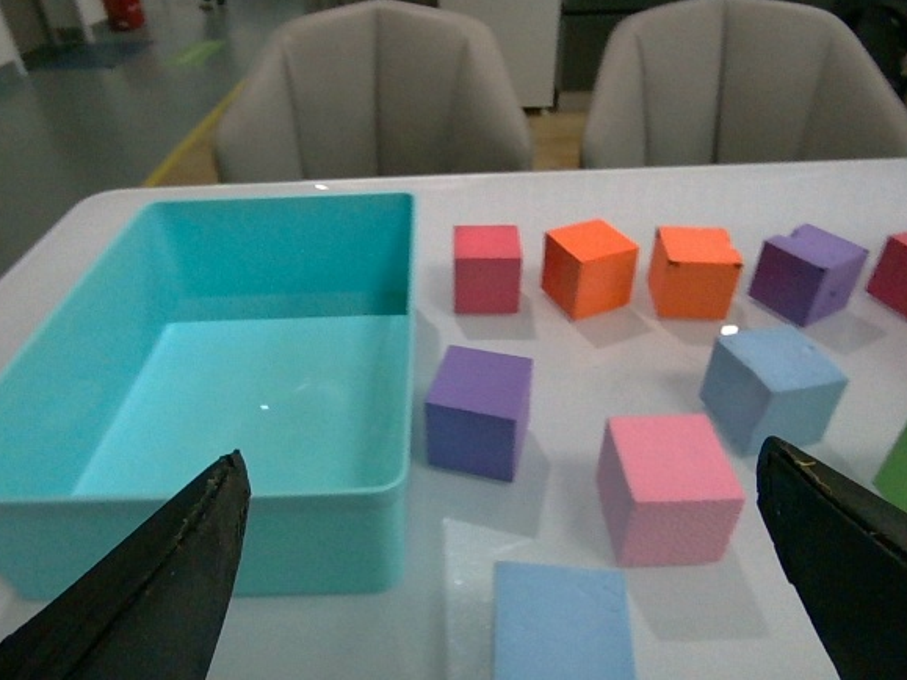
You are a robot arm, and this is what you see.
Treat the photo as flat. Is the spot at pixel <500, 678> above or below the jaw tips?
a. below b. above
a
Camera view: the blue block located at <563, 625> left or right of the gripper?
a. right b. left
a
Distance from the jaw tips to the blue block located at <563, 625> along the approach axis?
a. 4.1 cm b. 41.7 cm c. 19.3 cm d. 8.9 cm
d
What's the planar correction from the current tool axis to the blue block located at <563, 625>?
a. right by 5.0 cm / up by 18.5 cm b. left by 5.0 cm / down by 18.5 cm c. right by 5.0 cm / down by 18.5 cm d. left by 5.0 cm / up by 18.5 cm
c
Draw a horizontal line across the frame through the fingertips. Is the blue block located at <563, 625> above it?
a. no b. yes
a
